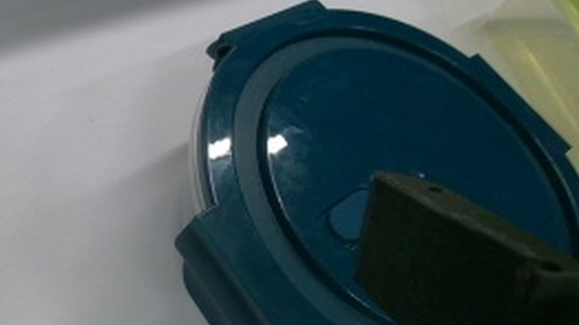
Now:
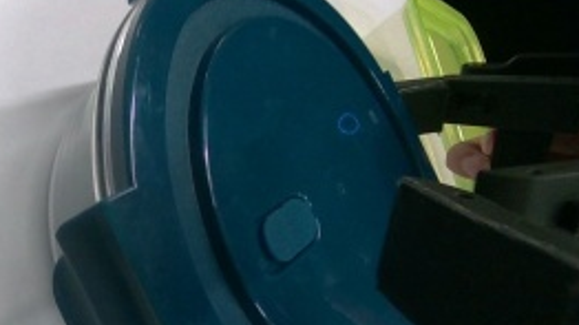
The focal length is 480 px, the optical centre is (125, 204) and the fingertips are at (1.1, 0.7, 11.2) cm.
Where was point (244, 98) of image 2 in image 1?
[303, 122]
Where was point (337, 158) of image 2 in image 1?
[407, 149]
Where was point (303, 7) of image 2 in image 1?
[366, 32]
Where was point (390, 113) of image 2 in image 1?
[482, 92]
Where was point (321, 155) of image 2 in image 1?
[390, 149]
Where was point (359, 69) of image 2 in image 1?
[437, 63]
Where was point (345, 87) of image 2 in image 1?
[416, 85]
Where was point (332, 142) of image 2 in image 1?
[401, 137]
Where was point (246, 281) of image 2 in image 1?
[317, 257]
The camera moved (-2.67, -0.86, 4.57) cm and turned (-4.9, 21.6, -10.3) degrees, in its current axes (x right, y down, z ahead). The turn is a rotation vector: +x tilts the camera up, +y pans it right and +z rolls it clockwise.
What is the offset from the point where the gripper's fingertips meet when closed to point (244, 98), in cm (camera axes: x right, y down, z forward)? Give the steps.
Match in image 1: (303, 122)
Lens distortion: small
With the camera's turn undone = (303, 122) rotated by (4.9, -21.6, 10.3) degrees = (131, 102)
Parallax in x = 131 - 244 = -113 px
Pixels from centre = 131 - 125 = 6 px
Depth = (focal length * move right - pixels from centre * move ahead) / parallax = (480 * (-2.67) - 6 * 4.57) / (-113) = (-1281.6 - 27.42) / (-113) = -1309.02 / (-113) = 11.6 cm
Right of the camera = (x - centre x) * depth / focal length = (244 - 125) * 11.6 / 480 = 2.9 cm
Down from the camera = (y - centre y) * depth / focal length = (98 - 204) * 11.6 / 480 = -2.6 cm
From the fingertips = (right, down, depth) - fingertips = (2.9, -2.6, 11.6) - (1.1, 0.7, 11.2) = (1.8, -3.3, 0.4) cm
Between the fingers? no
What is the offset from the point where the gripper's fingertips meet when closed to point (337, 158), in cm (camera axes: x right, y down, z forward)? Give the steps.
Match in image 1: (407, 149)
Lens distortion: small
With the camera's turn undone = (407, 149) rotated by (4.9, -21.6, 10.3) degrees = (210, 147)
Parallax in x = 210 - 337 = -127 px
Pixels from centre = 210 - 125 = 85 px
Depth = (focal length * move right - pixels from centre * move ahead) / parallax = (480 * (-2.67) - 85 * 4.57) / (-127) = (-1281.6 - 388.45) / (-127) = -1670.05 / (-127) = 13.2 cm
Right of the camera = (x - centre x) * depth / focal length = (337 - 125) * 13.2 / 480 = 5.8 cm
Down from the camera = (y - centre y) * depth / focal length = (158 - 204) * 13.2 / 480 = -1.3 cm
From the fingertips = (right, down, depth) - fingertips = (5.8, -1.3, 13.2) - (1.1, 0.7, 11.2) = (4.7, -2.0, 2.0) cm
Between the fingers? no
